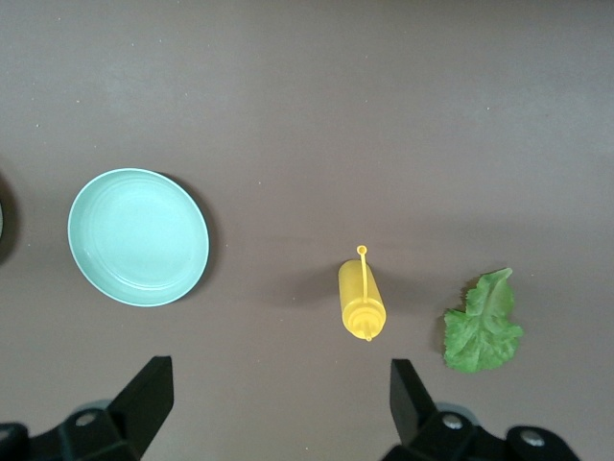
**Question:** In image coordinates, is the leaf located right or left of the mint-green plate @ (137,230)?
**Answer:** Right

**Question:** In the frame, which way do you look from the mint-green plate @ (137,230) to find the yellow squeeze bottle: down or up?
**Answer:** Down

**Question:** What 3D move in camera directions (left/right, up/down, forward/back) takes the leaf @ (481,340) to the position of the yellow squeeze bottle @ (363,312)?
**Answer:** 19.8 centimeters left, 7.6 centimeters up, 15.6 centimeters back

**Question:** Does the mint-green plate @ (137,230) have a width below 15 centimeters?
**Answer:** No

